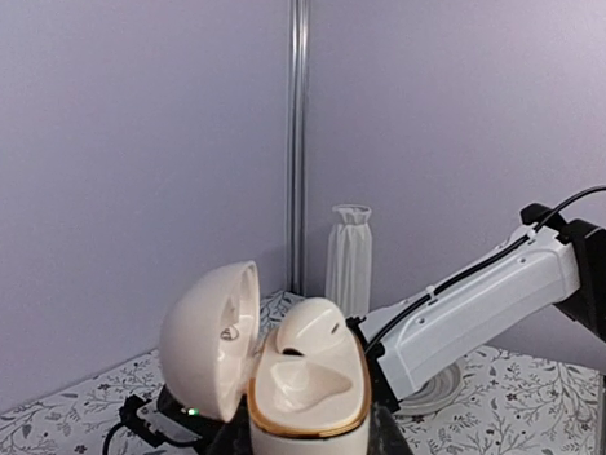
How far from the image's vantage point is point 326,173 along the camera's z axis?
952mm

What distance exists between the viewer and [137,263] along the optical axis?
685 millimetres

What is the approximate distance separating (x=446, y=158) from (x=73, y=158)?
2.089 feet

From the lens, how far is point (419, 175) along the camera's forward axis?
826 mm

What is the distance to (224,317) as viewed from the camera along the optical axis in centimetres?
7.4

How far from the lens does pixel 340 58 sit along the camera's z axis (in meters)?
0.873

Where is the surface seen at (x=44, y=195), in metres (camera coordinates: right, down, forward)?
(-0.356, -0.040, 0.535)

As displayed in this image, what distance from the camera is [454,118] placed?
2.499 feet

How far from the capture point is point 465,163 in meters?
0.767

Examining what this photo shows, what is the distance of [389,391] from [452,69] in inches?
25.01

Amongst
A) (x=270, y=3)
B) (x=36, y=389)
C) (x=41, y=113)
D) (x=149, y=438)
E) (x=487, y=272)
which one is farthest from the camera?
(x=270, y=3)

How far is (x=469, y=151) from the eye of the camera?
0.758 metres

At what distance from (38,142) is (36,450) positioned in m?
0.408

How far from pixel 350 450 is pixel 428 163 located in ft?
2.609

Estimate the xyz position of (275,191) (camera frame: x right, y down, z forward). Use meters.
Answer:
(-0.059, -0.077, 0.954)

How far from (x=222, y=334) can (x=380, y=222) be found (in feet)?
2.767

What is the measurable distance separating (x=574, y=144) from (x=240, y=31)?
64.2 cm

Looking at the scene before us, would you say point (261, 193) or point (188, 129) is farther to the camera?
point (261, 193)

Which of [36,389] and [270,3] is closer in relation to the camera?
[36,389]

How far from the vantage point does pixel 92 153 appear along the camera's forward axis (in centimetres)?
58.6

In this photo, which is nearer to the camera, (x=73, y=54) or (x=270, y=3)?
(x=73, y=54)

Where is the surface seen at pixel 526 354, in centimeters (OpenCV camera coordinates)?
(42.3, 24.7, 74.3)

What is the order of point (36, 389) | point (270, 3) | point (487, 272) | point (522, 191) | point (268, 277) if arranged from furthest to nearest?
point (268, 277) → point (270, 3) → point (522, 191) → point (36, 389) → point (487, 272)
